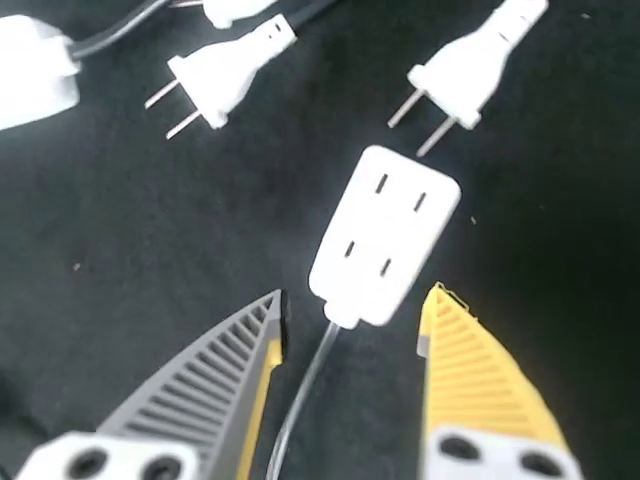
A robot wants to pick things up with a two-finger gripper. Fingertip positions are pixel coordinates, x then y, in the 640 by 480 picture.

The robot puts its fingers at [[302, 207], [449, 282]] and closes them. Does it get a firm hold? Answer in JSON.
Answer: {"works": true}

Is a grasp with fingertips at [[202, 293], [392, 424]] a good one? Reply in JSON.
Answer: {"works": false, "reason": "misses"}

